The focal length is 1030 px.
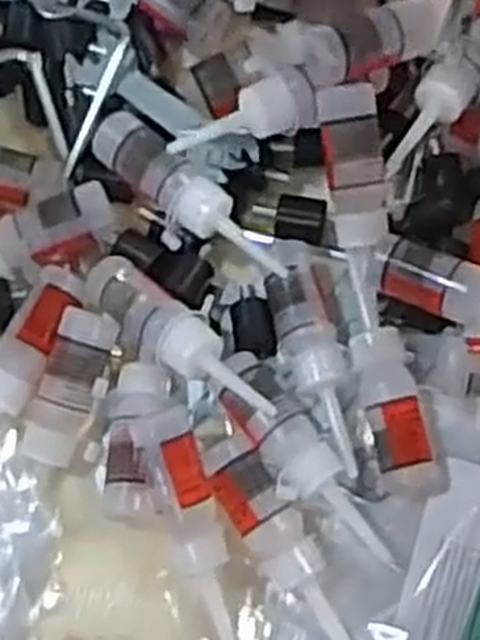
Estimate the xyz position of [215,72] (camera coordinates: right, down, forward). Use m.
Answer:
(-0.012, -0.120, 0.512)

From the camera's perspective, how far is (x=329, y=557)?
457 mm

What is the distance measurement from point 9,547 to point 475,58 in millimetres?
301

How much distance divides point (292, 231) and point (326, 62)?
8.1 centimetres

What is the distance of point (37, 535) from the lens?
0.463 m

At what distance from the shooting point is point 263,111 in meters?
0.469

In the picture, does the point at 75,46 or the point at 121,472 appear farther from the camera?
the point at 75,46

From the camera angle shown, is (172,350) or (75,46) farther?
(75,46)

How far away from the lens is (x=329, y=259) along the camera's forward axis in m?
0.490

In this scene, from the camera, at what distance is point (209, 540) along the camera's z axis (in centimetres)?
43.5

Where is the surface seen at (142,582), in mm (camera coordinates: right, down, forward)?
(-44, 118, 458)

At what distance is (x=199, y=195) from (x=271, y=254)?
42mm

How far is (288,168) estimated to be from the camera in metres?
0.507

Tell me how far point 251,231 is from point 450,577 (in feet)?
0.623

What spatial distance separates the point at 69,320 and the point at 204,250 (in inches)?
2.87

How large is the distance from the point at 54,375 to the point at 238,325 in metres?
0.086

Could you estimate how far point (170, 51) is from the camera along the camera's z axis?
1.730ft

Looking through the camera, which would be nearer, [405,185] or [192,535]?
[192,535]

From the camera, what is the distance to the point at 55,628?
0.454 metres

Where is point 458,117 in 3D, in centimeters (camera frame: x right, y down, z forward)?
(10.2, -9.4, 48.4)

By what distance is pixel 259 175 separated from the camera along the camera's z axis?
0.498m
